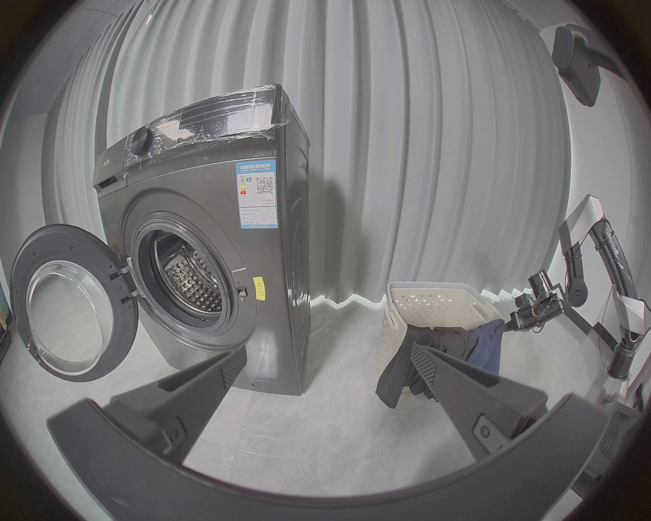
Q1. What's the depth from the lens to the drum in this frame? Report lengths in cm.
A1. 53.2 cm

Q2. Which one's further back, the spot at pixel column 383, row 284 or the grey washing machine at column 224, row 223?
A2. the spot at pixel column 383, row 284

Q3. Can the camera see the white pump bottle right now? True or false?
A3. false

